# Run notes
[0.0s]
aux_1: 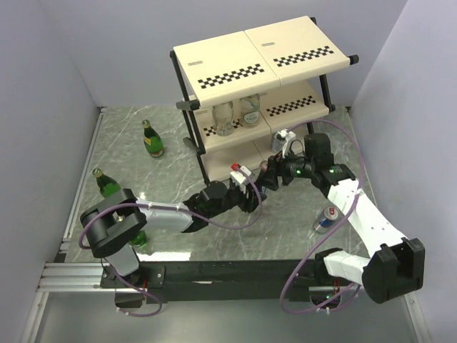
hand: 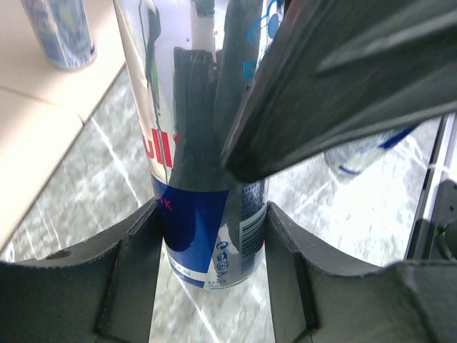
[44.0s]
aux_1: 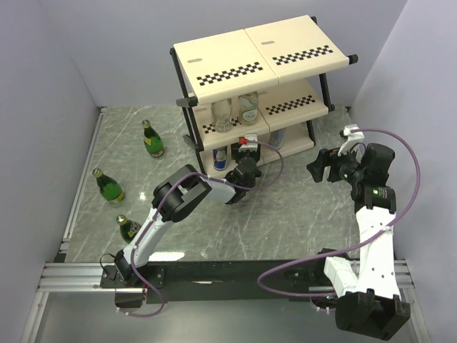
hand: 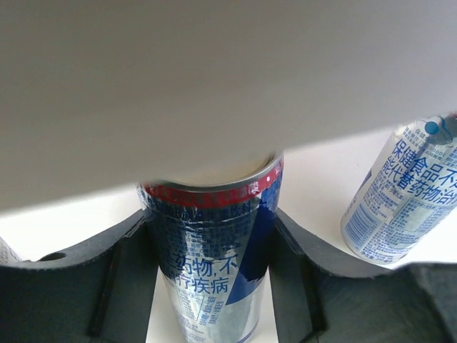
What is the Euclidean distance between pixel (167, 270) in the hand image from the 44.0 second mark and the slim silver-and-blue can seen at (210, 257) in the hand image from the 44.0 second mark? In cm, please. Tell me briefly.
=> ~2.5 centimeters
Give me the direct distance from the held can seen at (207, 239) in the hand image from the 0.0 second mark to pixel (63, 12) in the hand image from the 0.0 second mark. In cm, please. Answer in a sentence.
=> They're about 26.7 centimeters apart.
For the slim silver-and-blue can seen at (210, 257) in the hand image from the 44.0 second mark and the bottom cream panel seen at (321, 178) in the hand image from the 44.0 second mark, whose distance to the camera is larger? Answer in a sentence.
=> It would be the bottom cream panel.
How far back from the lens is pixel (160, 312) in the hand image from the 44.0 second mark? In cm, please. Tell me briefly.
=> Depth: 17.8 centimeters.
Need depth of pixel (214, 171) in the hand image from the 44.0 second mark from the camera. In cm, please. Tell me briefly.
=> 8.4 centimeters from the camera.
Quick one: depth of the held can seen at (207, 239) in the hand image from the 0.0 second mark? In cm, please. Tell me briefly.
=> Looks like 11.6 centimeters.
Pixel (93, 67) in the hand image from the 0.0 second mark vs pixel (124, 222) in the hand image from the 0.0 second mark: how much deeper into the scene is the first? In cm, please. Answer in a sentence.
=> Pixel (93, 67) in the hand image from the 0.0 second mark is farther by 20.7 centimeters.
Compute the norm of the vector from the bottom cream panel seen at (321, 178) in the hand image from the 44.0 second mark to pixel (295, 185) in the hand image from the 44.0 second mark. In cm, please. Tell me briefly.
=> Looks like 2.9 centimeters.
